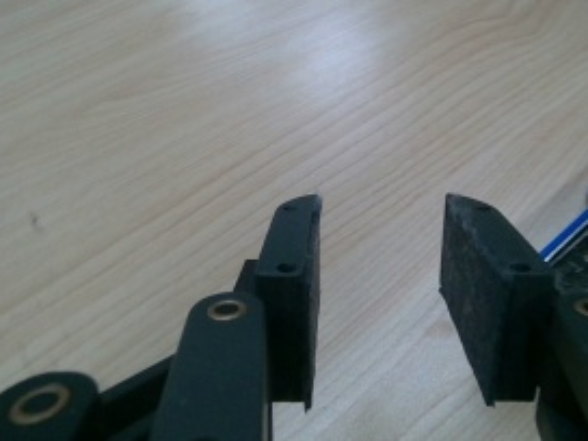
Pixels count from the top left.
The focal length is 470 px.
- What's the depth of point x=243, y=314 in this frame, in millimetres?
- Around 69 millimetres
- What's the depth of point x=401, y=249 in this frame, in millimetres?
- Around 192 millimetres
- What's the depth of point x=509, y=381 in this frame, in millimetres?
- Around 77 millimetres
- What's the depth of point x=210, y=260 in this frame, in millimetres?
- Around 205 millimetres
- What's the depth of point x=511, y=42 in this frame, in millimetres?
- Around 262 millimetres
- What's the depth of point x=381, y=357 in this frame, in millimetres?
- Around 166 millimetres
